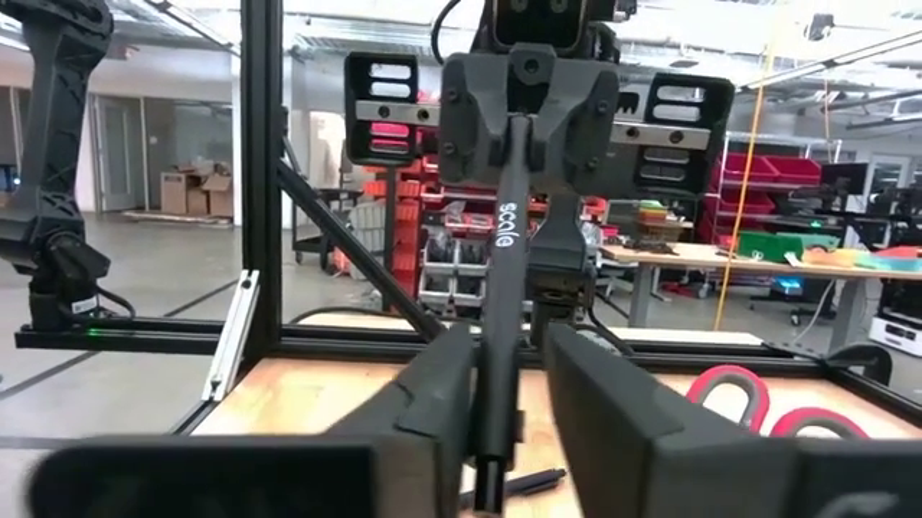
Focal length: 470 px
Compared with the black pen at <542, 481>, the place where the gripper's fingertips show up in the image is higher.
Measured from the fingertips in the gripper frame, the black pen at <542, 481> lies 4.9 centimeters right, 22.5 centimeters down and 17.5 centimeters forward.
